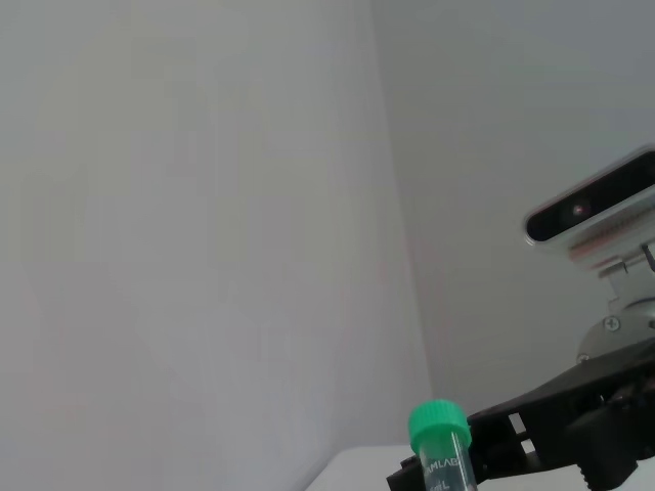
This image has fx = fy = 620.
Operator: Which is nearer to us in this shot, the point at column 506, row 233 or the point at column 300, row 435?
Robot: The point at column 300, row 435.
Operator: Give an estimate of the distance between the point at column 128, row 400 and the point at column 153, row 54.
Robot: 30 centimetres.
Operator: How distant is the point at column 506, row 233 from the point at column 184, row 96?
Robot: 53 centimetres.
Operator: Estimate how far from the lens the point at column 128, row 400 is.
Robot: 49 centimetres.
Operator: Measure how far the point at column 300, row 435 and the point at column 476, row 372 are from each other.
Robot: 39 centimetres.
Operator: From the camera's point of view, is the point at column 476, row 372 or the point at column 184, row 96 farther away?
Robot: The point at column 476, row 372.
